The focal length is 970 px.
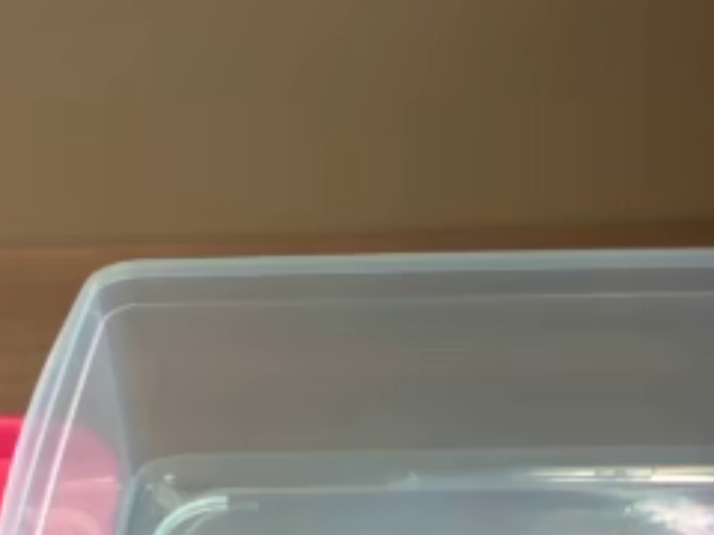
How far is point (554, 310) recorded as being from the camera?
1.218ft

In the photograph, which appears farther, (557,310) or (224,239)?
(224,239)

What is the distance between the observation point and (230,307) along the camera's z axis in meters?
0.356

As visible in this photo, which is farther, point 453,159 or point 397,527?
point 453,159

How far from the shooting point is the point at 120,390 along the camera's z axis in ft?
1.174

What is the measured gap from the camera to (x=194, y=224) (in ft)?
2.069

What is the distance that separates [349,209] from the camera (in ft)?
2.105

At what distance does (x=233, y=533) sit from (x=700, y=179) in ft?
1.411

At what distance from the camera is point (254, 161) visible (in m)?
0.618

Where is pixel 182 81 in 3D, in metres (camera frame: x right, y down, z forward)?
(-0.108, -0.115, 0.588)

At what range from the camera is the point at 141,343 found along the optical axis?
0.357 metres

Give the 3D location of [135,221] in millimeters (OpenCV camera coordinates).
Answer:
(-147, -31, 624)

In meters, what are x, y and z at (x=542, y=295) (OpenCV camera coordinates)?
(0.066, 0.010, 0.368)

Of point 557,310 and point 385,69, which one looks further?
point 385,69

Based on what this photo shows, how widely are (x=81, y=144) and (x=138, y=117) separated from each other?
0.040 meters

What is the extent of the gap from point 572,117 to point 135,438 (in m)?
0.378

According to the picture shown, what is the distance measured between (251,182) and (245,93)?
59 millimetres

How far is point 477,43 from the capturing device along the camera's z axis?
607mm

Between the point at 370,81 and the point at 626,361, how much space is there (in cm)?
28.4

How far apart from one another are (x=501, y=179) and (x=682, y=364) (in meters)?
0.279

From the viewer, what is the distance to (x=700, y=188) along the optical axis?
26.42 inches
